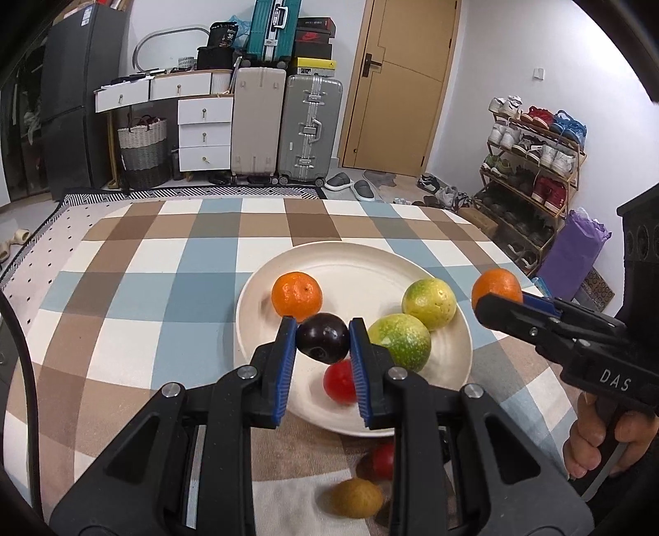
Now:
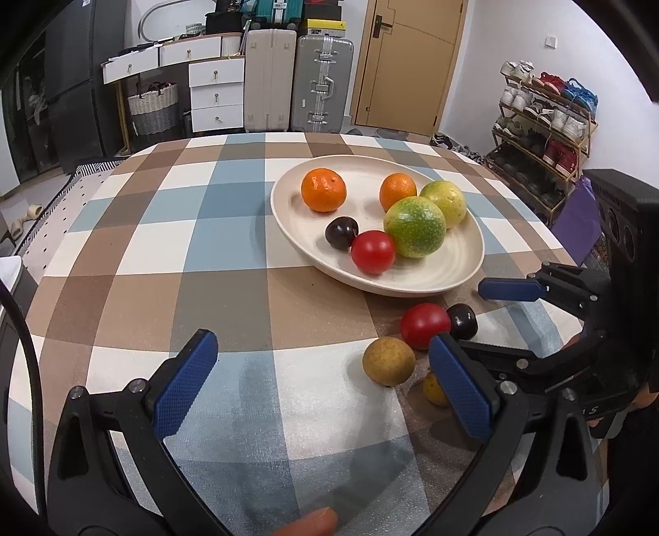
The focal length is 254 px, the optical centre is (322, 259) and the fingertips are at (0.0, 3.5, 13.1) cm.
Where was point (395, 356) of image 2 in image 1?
[362, 503]
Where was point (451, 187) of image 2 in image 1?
[440, 289]
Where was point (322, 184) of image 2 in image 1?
[294, 296]
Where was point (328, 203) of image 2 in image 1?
[301, 314]
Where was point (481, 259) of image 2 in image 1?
[469, 369]
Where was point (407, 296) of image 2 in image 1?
[377, 436]
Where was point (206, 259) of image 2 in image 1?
[173, 374]
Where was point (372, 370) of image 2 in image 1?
[341, 509]
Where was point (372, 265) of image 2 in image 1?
[344, 398]
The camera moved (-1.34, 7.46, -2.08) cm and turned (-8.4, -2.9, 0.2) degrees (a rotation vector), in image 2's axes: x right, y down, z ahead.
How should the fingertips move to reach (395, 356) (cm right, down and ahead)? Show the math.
Same point in image 1: (362, 503)
Lens distortion: too large to triangulate
Depth ≈ 14.2 cm
Right of the camera ≈ 4.4 cm
Down from the camera ≈ 5.9 cm
Offset = (right, down, depth) − fingertips = (4.4, 5.9, 14.2) − (0.0, 3.5, 13.1) = (4.4, 2.4, 1.1) cm
Is that point where the fingertips would close? no
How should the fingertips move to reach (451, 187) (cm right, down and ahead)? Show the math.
Same point in image 1: (440, 289)
Lens distortion: too large to triangulate
Depth ≈ 24.8 cm
Right of the camera ≈ 14.3 cm
Down from the camera ≈ -7.9 cm
Offset = (right, down, depth) − fingertips = (14.3, -7.9, 24.8) − (0.0, 3.5, 13.1) = (14.3, -11.4, 11.7) cm
Is that point where the fingertips would close? no
